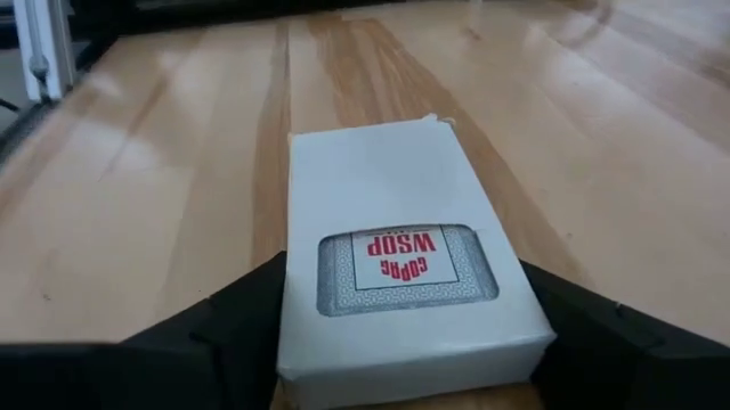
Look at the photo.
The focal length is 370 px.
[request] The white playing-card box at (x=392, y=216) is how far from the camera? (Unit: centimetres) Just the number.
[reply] 10.0
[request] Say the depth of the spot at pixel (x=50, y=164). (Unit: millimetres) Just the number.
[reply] 181
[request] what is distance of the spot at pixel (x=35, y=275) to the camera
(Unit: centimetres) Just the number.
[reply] 13.0
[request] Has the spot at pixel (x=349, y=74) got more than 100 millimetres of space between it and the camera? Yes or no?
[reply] Yes
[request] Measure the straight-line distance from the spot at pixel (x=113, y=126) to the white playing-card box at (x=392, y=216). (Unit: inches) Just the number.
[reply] 7.3
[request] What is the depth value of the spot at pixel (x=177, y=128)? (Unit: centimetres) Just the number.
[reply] 19.8
